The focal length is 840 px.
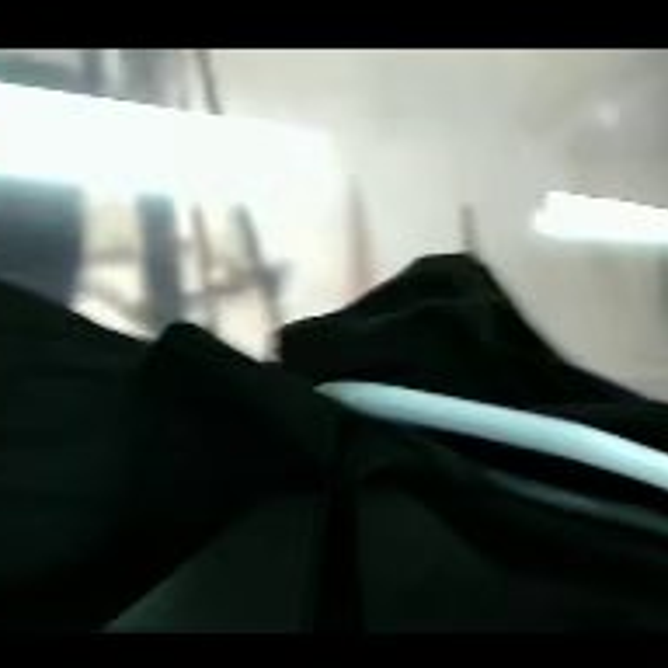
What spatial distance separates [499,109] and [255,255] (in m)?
0.16

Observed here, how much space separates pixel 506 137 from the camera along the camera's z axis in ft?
1.47

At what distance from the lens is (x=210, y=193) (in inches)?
14.59

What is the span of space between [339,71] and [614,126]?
0.578ft

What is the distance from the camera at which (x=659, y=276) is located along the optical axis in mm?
494

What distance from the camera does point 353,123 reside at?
1.329 ft

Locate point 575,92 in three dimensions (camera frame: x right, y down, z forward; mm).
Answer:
(134, -135, 471)

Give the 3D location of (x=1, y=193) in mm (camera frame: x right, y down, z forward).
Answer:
(-132, -56, 331)

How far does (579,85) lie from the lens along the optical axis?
18.61 inches

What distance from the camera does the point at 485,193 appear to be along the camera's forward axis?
1.441 ft

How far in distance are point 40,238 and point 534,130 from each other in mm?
266

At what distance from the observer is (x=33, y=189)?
336 millimetres

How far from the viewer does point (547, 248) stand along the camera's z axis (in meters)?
0.46

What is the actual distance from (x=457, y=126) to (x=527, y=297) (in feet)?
0.32

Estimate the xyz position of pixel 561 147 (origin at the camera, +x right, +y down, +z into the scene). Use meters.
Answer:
(0.125, -0.102, 0.464)

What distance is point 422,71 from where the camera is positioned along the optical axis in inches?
16.73

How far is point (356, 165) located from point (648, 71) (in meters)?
0.21

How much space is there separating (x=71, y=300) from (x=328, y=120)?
0.490 ft
